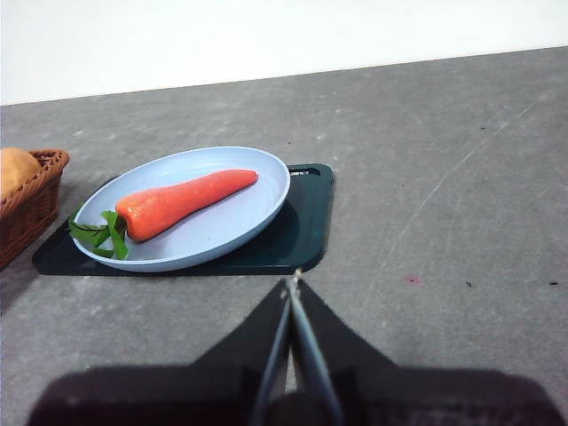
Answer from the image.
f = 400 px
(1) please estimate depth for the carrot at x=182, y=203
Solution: Approximately 36.1 centimeters.
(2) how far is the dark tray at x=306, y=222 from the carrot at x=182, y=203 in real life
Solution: Approximately 11.3 centimeters.
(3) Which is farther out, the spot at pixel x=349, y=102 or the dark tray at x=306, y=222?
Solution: The spot at pixel x=349, y=102.
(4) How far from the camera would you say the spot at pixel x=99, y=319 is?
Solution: Approximately 30.0 centimeters.
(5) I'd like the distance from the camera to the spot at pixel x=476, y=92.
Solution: Approximately 53.8 centimeters.
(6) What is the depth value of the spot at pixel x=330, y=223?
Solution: Approximately 35.2 centimeters.
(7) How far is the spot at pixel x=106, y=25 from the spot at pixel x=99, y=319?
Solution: Approximately 64.2 centimeters.
